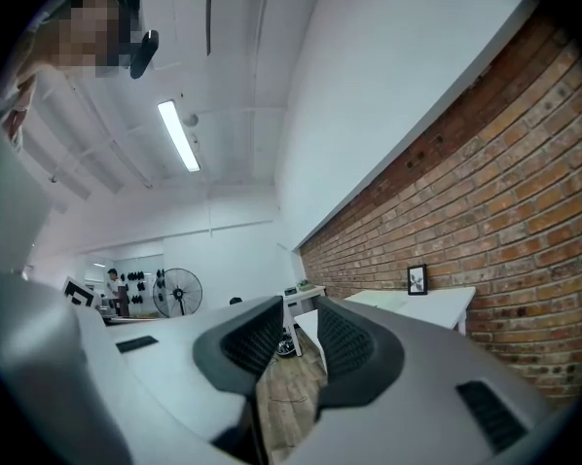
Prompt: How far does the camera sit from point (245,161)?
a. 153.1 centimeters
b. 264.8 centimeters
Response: b. 264.8 centimeters

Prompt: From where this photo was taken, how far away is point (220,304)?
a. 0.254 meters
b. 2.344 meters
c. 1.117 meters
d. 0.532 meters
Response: b. 2.344 meters

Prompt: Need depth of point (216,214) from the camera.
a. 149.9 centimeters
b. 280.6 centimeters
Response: b. 280.6 centimeters

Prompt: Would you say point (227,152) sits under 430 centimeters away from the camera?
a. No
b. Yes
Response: b. Yes

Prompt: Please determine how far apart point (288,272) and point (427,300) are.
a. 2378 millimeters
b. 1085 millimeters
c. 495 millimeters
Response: a. 2378 millimeters

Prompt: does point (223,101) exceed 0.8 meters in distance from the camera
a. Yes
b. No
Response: a. Yes

